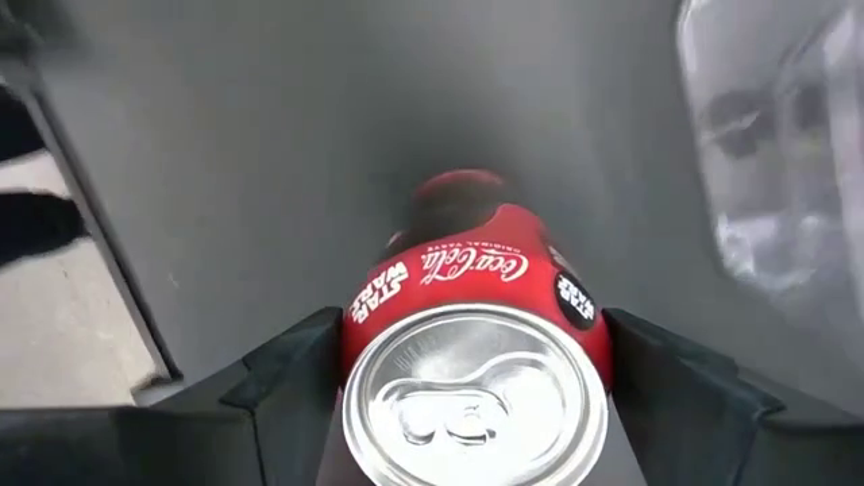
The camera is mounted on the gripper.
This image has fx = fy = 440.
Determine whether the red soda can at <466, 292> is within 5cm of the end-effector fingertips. Yep.
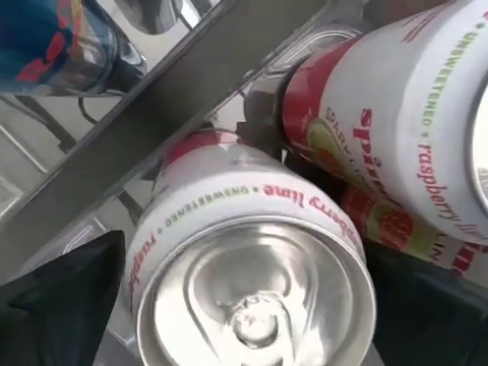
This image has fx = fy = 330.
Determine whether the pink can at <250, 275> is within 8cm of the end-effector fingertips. Yep.
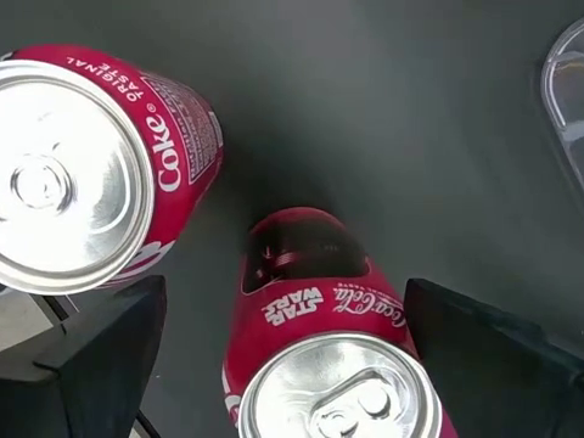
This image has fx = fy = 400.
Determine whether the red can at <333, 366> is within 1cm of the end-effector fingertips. Nope.
